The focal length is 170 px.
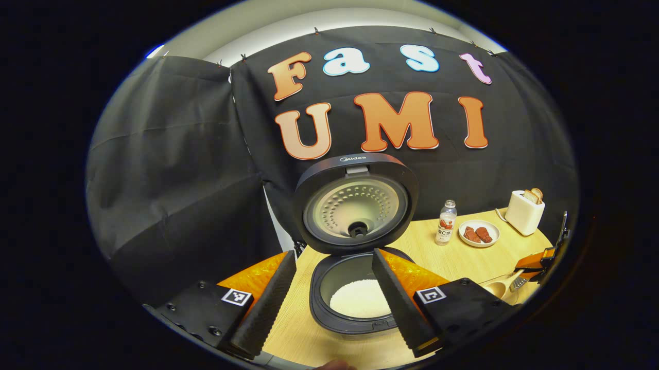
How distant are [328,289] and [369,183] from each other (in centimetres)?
28.4

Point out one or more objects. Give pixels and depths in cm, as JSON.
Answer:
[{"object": "bench", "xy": [453, 257], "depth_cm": 39.0}, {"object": "rice cooker", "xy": [355, 288], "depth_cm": 34.5}]

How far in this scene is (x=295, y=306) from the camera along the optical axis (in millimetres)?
365

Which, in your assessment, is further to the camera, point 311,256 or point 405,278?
point 311,256

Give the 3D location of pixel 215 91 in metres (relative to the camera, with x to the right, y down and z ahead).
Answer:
(-0.713, -0.671, 0.678)

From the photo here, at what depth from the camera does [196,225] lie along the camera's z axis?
504 mm

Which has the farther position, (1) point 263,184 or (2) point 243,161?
(1) point 263,184

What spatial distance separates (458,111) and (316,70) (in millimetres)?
744

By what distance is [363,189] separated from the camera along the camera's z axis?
272mm

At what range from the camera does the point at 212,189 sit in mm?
633

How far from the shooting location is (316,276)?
31.6cm

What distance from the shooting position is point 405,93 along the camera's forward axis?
563 mm

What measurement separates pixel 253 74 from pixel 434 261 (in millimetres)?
1486

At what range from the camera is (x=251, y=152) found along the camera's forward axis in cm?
96.1

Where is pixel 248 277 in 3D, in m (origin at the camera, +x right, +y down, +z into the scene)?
(-0.057, 0.073, 0.089)

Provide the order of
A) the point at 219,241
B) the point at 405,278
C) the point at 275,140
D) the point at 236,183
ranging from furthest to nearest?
1. the point at 275,140
2. the point at 236,183
3. the point at 219,241
4. the point at 405,278

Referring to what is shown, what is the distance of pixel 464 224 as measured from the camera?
534mm

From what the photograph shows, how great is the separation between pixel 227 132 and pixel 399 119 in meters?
0.915
